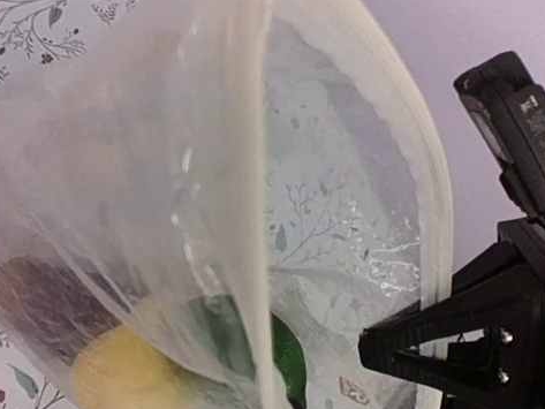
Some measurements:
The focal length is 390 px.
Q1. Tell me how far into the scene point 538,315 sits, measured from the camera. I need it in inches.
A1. 4.4 inches

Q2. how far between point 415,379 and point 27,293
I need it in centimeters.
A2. 26.5 centimeters

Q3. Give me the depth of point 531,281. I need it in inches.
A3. 4.6 inches

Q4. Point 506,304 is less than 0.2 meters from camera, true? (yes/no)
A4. yes

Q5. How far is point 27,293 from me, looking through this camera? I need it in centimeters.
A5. 25.0 centimeters

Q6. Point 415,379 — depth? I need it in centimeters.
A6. 15.1 centimeters

